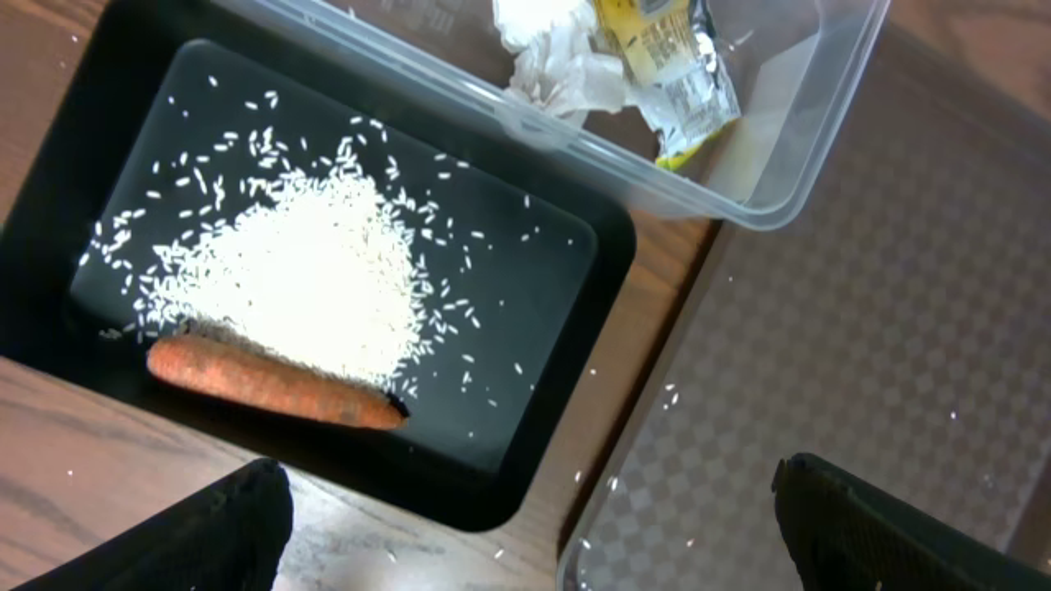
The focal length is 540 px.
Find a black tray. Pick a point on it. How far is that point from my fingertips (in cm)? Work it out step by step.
Where the fingertips would meet: at (523, 485), depth: about 9.5 cm
Black tray: at (454, 475), depth: about 30.4 cm
Forward = object depth - fingertip depth = 30.4 - 9.5 = 20.9 cm
Right of the fingertips: about -4.2 cm
Down from the fingertips: about 6.8 cm
Distance = sqrt(forward^2 + right^2 + down^2) = sqrt(20.9^2 + (-4.2)^2 + 6.8^2) = 22.4 cm
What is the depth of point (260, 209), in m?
0.285
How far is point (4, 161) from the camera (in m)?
0.270
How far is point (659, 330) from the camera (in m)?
0.320
